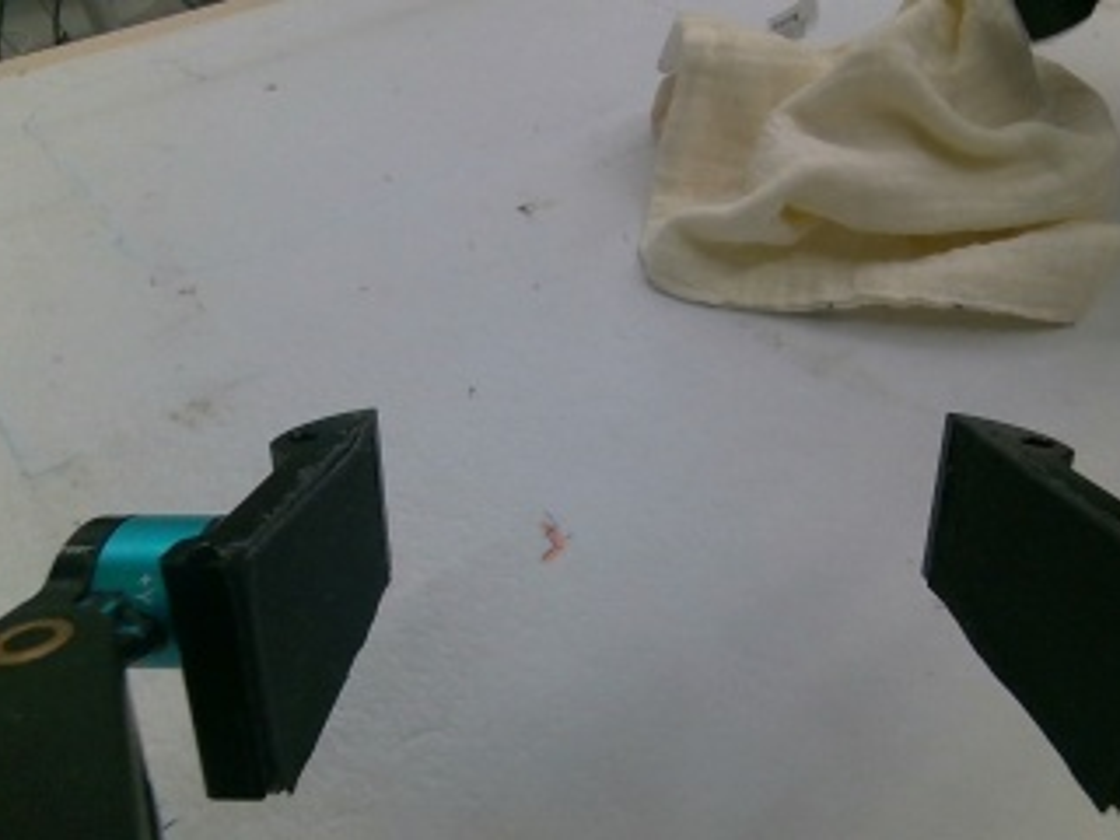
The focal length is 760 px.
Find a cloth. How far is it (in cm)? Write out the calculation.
Pixel: (890, 166)
Endpoints: (659, 147), (1114, 164)
Apparent size = √((1114 − 659)² + (164 − 147)²) = 455 px
Physical size ≈ 14.7 cm
Distance = focal length × physical size / apparent size = 760 × 14.7 / 455 = 24.6 cm
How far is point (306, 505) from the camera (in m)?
0.08
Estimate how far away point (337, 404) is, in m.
0.21
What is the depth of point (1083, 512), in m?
0.07
